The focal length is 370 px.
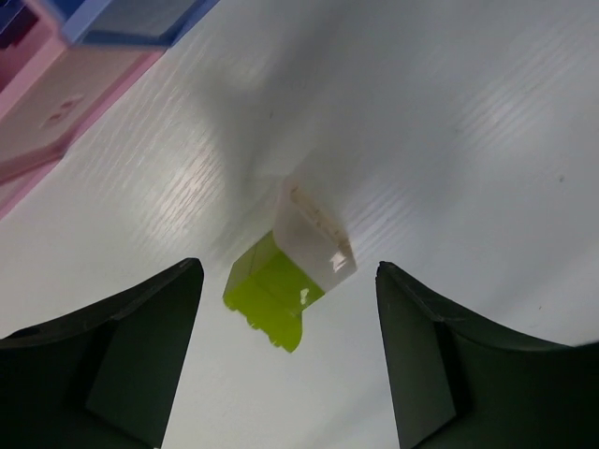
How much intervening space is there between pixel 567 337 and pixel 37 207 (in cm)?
31.2

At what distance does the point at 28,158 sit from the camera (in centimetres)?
14.5

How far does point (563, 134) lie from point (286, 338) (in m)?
0.165

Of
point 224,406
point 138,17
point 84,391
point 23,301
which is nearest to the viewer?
point 84,391

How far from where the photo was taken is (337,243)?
0.542 feet

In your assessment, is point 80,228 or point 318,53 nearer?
point 318,53

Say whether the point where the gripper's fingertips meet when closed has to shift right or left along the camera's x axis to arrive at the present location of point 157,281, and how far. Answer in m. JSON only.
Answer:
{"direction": "left", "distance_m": 0.039}

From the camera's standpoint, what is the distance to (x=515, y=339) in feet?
0.237

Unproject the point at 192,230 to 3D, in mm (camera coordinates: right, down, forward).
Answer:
(-56, 1, 192)

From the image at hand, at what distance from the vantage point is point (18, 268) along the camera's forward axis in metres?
0.201

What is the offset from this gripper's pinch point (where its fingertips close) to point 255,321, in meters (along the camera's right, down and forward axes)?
(-0.015, 0.029, 0.029)

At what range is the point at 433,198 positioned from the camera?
0.185 metres

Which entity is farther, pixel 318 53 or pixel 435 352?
pixel 318 53

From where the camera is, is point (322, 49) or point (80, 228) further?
point (80, 228)

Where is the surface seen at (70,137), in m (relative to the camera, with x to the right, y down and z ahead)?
(-0.106, -0.042, 0.168)

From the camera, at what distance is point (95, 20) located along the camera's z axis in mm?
88

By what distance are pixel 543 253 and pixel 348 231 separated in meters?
0.109

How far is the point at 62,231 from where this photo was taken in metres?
0.192

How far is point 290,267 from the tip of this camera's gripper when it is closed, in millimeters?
17

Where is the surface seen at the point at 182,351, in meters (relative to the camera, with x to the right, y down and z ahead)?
(-0.041, 0.043, 0.128)

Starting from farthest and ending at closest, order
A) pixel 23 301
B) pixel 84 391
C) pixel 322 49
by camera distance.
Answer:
1. pixel 23 301
2. pixel 322 49
3. pixel 84 391

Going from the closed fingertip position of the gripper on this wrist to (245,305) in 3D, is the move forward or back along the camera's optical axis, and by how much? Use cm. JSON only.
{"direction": "forward", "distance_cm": 2.6}

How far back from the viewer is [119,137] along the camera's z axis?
0.563 feet

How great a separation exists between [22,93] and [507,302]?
0.786 feet

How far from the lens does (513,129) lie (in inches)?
6.73

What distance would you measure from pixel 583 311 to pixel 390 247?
0.421 feet

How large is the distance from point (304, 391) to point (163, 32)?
0.216 m
